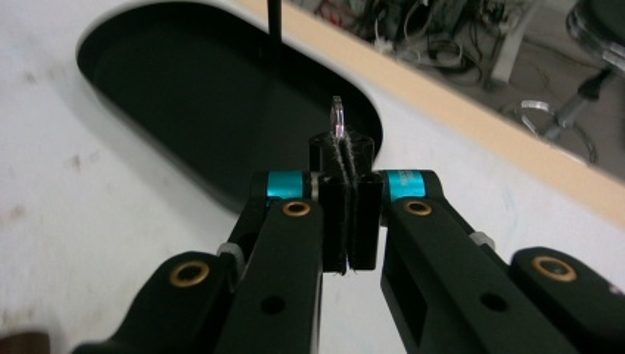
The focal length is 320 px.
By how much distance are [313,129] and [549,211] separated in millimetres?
204

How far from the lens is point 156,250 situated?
21.6cm

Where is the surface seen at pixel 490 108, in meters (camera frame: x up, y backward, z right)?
(0.270, -1.263, 0.706)

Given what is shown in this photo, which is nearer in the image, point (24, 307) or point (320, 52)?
point (24, 307)

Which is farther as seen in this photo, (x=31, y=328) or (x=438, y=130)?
(x=438, y=130)

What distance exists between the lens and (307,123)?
285 mm

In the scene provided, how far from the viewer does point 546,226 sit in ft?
0.814

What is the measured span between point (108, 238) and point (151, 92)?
0.142 m

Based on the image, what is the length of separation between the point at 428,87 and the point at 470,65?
127.7cm

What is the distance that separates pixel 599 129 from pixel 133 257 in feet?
5.420

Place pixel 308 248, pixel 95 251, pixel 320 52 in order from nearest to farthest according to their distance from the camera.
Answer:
pixel 308 248 < pixel 95 251 < pixel 320 52

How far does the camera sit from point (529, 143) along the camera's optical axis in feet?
0.972

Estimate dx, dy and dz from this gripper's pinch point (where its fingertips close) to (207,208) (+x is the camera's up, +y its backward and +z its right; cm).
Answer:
(-1.7, -12.3, -8.6)

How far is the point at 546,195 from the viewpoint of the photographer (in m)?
0.265

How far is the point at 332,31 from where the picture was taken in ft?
1.251

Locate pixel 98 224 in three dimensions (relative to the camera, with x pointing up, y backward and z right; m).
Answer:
(-0.034, -0.222, -0.149)

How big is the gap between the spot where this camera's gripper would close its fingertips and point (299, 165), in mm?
148

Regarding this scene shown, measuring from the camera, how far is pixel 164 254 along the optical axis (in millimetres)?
214

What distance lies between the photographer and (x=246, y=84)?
308 millimetres

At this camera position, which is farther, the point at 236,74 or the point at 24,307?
the point at 236,74

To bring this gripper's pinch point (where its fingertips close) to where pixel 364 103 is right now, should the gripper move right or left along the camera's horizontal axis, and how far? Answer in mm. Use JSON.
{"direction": "right", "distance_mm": 35}

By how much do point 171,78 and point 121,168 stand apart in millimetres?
106

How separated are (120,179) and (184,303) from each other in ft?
0.757

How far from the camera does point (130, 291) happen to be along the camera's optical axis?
0.656 ft

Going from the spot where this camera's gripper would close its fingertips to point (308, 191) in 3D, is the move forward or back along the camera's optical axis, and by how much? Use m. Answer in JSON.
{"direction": "back", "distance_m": 0.023}

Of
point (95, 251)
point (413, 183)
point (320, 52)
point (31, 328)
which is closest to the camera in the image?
point (413, 183)

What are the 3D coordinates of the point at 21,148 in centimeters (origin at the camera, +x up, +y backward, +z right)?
(2.3, -25.4, -23.2)
